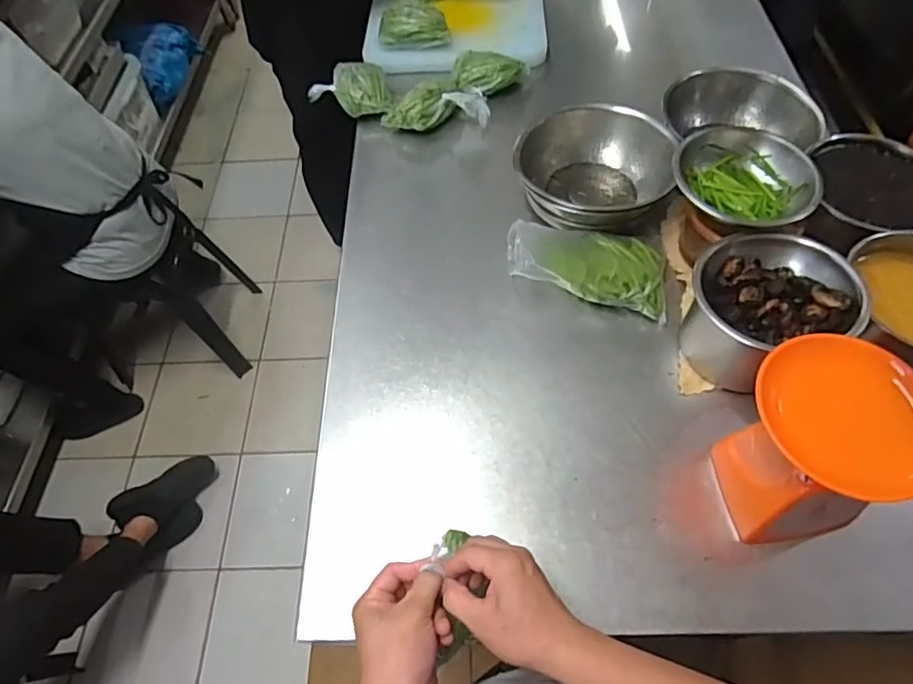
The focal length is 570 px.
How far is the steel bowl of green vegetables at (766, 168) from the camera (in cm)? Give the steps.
Endpoints: (672, 167), (823, 191)
True size: about 19.3 cm
Size in pixels = sqrt((823 - 672)^2 + (191 - 167)^2) = 153 px
Depth = focal length * true size / size in pixels = 570 * 19.3 / 153 = 71.9 cm
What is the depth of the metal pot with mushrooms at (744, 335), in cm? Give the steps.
Endpoints: (683, 319), (869, 318)
True size: about 22.1 cm
Size in pixels = sqrt((869 - 683)^2 + (319 - 318)^2) = 186 px
Depth = focal length * true size / size in pixels = 570 * 22.1 / 186 = 67.7 cm
